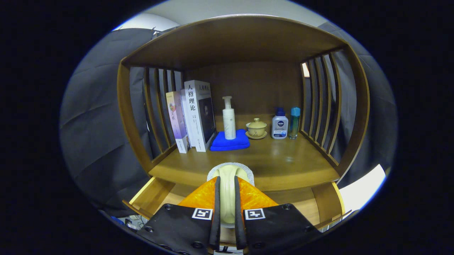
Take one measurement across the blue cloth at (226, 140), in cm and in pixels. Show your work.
Real size ~ 12.7 cm
Opposite edges: (212, 142), (248, 138)
Apparent size = sqrt((248 - 212)**2 + (142 - 138)**2) = 36 px
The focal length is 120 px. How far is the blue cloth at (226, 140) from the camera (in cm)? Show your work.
Distance = focal length * real size / apparent size = 120 * 12.7 / 36 = 42.3 cm
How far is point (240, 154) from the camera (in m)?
0.358
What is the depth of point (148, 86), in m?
0.265
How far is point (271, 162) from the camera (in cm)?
29.8
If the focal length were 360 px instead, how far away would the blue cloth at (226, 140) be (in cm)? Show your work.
Distance = focal length * real size / apparent size = 360 * 12.7 / 36 = 127.0 cm
